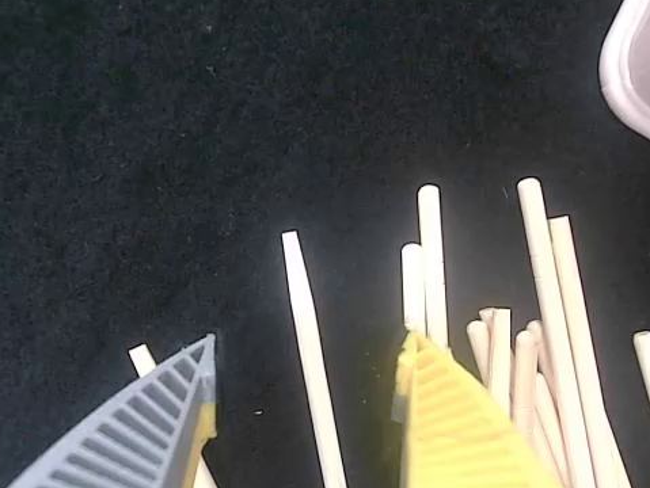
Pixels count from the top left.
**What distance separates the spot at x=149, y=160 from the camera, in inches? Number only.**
6.2

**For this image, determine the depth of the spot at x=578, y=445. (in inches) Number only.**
6.8

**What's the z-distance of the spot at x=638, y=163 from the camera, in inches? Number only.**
7.2

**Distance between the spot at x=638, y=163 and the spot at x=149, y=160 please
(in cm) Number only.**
13.6

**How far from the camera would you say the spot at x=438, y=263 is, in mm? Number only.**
169

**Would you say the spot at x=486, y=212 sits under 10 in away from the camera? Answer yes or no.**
yes

